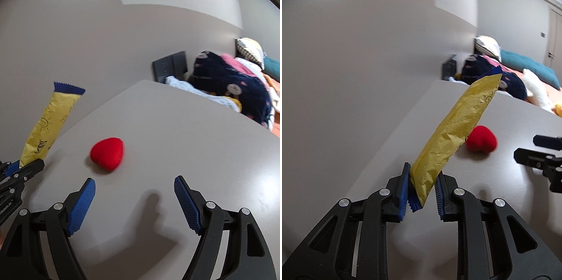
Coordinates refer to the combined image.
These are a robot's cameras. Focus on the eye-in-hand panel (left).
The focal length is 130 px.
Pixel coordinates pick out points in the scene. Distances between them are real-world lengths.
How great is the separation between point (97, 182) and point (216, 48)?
0.89 metres

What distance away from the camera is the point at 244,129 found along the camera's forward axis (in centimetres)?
16.5

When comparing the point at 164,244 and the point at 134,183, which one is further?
the point at 134,183

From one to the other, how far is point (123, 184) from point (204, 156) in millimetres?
108

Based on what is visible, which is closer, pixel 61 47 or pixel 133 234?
pixel 133 234

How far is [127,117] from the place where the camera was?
0.24 meters

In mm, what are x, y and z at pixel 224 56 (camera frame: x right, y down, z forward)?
(297, -296, 323)

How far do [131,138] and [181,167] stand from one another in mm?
87

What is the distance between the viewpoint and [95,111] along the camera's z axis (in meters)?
0.28

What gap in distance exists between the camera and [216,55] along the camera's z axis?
32.1cm

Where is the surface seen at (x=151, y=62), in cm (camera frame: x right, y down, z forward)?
(3.5, -21.6, 32.1)

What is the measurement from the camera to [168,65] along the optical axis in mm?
357

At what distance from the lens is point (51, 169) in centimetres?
19.1

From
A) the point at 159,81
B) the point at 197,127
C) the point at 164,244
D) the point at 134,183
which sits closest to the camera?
the point at 164,244

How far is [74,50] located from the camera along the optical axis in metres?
0.18

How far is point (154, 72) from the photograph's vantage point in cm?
34.5

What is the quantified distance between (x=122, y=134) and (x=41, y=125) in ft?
0.41
